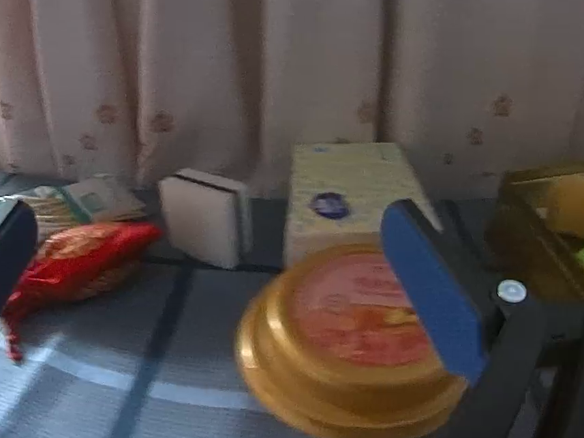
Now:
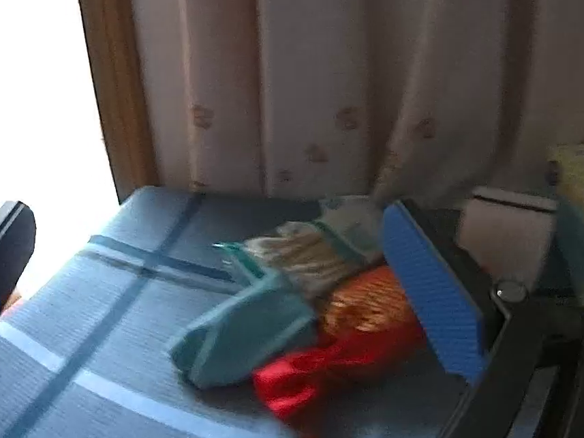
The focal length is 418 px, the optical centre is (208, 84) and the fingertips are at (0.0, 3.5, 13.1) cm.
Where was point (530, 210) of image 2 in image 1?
[214, 189]
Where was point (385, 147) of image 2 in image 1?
[138, 138]
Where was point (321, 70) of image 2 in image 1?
[81, 74]
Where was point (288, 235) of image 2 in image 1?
[38, 195]
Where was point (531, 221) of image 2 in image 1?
[211, 198]
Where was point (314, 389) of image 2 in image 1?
[17, 296]
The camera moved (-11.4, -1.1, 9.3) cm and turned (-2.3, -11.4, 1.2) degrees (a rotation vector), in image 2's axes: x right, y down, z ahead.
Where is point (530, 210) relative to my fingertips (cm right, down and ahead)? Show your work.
Same point in image 1: (214, 189)
Lens distortion: too large to triangulate
Depth by eye ~ 16.6 cm
Right of the camera ~ 17.2 cm
Down from the camera ~ 6.7 cm
From the fingertips = (right, down, depth) - fingertips = (17.2, 6.7, 16.6) - (0.0, 3.5, 13.1) = (17.2, 3.2, 3.5) cm
Would the fingertips close on that exact spot? no
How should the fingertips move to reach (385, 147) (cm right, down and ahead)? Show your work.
Same point in image 1: (138, 138)
Lens distortion: too large to triangulate
Depth by eye ~ 27.9 cm
Right of the camera ~ 12.7 cm
Down from the camera ~ 4.5 cm
From the fingertips = (right, down, depth) - fingertips = (12.7, 4.5, 27.9) - (0.0, 3.5, 13.1) = (12.7, 1.0, 14.8) cm
Would the fingertips close on that exact spot? no
